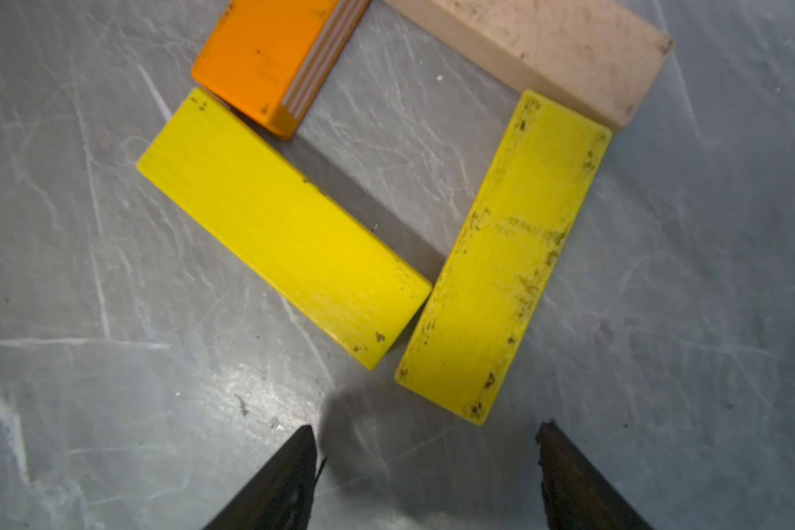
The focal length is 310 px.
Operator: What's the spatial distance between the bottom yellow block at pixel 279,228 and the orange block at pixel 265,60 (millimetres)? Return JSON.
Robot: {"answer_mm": 47}
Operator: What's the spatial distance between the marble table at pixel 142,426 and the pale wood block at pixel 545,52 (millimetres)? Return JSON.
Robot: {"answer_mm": 170}
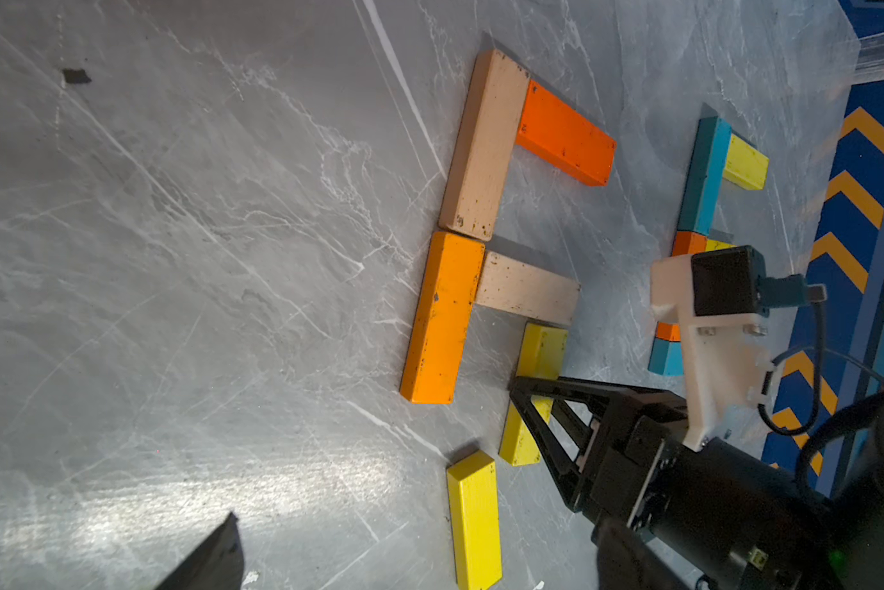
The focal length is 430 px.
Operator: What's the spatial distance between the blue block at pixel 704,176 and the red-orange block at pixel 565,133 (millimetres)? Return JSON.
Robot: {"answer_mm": 184}
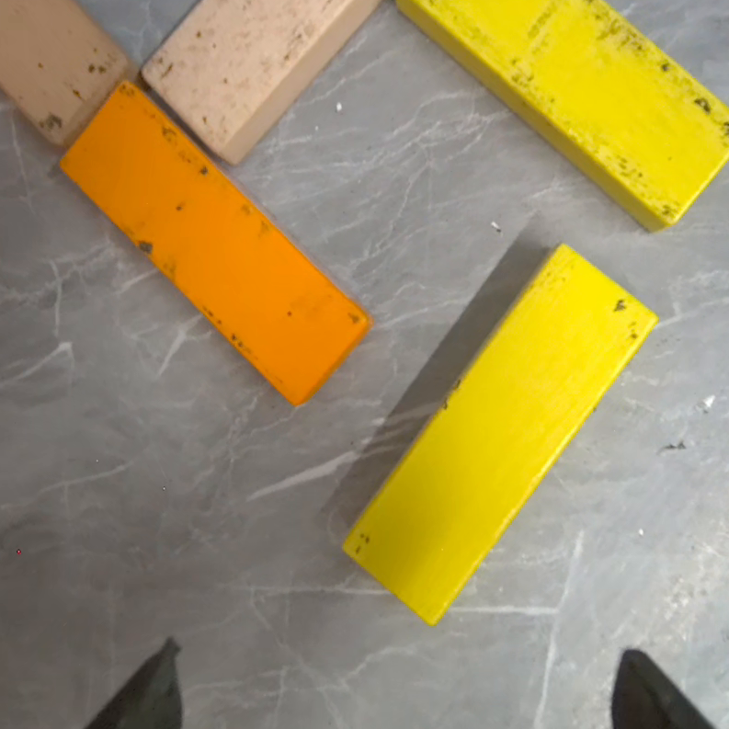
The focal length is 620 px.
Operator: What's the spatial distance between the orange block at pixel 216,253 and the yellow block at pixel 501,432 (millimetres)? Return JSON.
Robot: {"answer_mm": 83}
